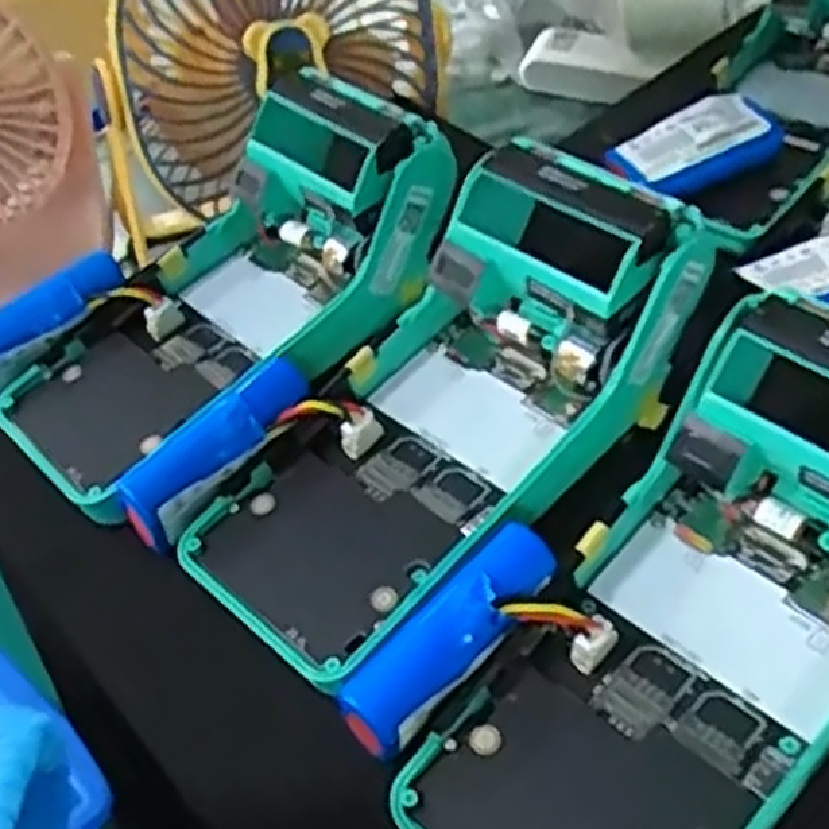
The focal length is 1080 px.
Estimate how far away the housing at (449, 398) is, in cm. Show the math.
Opposite edges: (647, 190), (279, 659)
Actual span ≈ 18.2 cm
Apparent span = √((647 − 279)² + (659 − 190)²) = 596 px
Distance = focal length × actual span ÷ apparent span = 1080 × 18.2 ÷ 596 = 33.0 cm
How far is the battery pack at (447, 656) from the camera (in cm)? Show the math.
Opposite edges: (540, 536), (354, 737)
Actual span ≈ 7.2 cm
Apparent span = √((540 − 354)² + (737 − 536)²) = 274 px
Distance = focal length × actual span ÷ apparent span = 1080 × 7.2 ÷ 274 = 28.4 cm
